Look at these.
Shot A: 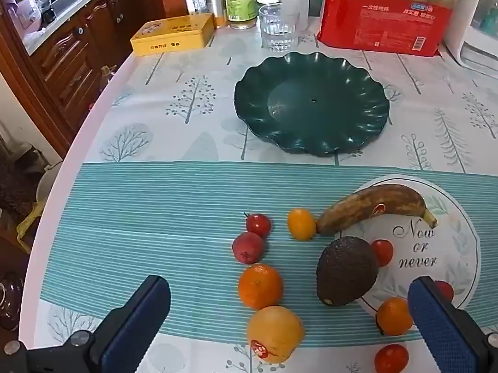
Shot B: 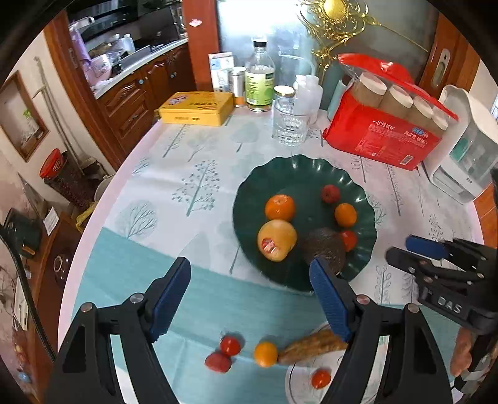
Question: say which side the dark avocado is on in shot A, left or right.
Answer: right

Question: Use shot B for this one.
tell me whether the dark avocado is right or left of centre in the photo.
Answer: right

